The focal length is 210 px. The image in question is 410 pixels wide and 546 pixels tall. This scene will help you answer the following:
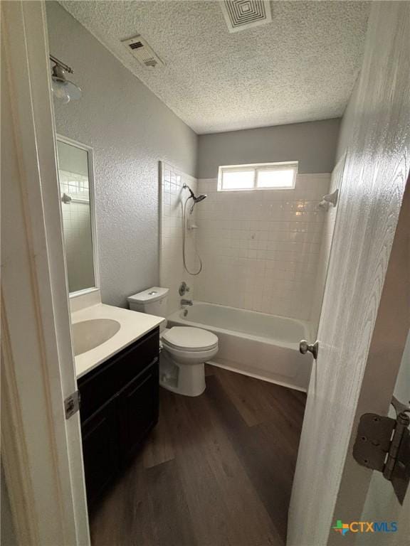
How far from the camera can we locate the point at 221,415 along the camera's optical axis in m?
1.66

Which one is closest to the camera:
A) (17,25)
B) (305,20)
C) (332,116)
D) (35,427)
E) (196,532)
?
(17,25)

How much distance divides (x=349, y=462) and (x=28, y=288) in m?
0.63

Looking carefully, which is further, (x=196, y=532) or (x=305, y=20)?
(x=305, y=20)

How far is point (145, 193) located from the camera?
189 cm

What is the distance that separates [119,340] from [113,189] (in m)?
1.10

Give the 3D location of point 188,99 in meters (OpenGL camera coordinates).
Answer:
(-0.15, 1.57, -1.94)

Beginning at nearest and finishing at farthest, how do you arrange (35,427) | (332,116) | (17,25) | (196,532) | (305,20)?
(17,25) < (35,427) < (196,532) < (305,20) < (332,116)

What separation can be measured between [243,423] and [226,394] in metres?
0.30

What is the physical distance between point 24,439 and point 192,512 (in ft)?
3.75

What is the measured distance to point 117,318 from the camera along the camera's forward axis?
134cm

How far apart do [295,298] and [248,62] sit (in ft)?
7.32

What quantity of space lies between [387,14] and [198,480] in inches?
75.8

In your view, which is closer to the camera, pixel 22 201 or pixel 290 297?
pixel 22 201

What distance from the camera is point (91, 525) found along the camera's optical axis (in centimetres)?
101

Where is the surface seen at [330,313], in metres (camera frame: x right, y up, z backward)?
(0.41, -0.13, -0.71)

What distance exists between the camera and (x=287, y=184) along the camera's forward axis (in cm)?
253

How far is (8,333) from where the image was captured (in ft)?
1.22

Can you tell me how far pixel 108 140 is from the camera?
1.48 meters

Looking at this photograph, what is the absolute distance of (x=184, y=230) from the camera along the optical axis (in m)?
2.61

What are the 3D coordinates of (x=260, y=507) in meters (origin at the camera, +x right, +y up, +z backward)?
(0.29, -1.21, -1.11)

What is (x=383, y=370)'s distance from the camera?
0.31 metres
